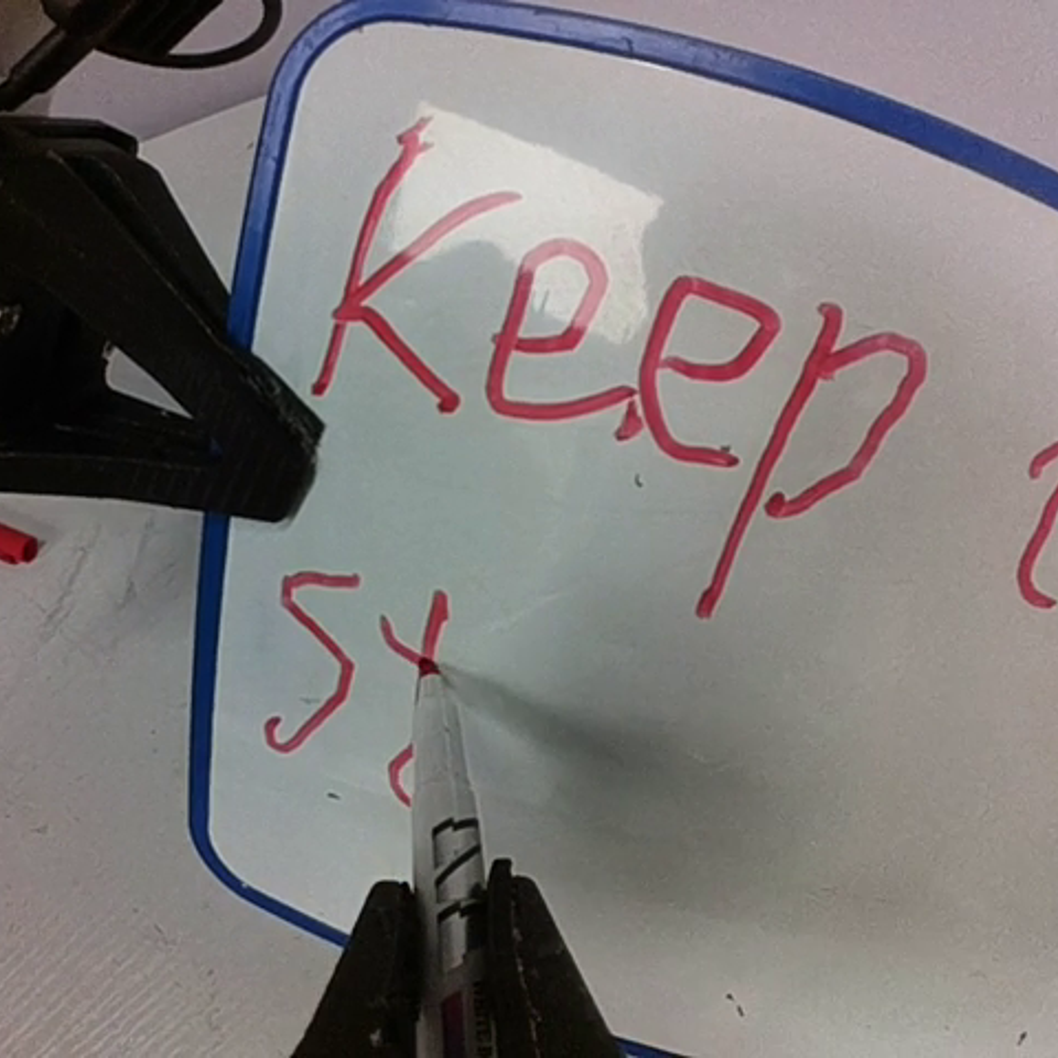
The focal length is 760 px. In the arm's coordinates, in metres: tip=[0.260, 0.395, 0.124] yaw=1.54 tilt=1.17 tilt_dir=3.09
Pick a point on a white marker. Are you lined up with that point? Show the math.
White marker: pixel (444, 805)
Spot straight below the gripper: (465, 914)
Offset right in the image ≈ -0.002 m
Offset up in the image ≈ 0.016 m
Image right, in the arm's axes = (cos(yaw), sin(yaw)) = (cos(1.54), sin(1.54)) = (0.031, 1.000)
Image up, in the arm's axes = (-sin(yaw), cos(yaw)) = (-1.000, 0.031)
Move = offset right · image right + offset up · image up = -0.002 · (0.031, 1.000) + 0.016 · (-1.000, 0.031) = (-0.016, -0.002) m
Target = tip + move = (0.260, 0.395) + (-0.016, -0.002) = (0.244, 0.393) m
Distance to move = √((-0.016)² + (-0.002)²) = 0.016 m
Lined up (within 0.02 m)? 0.016 < 0.02, so yes
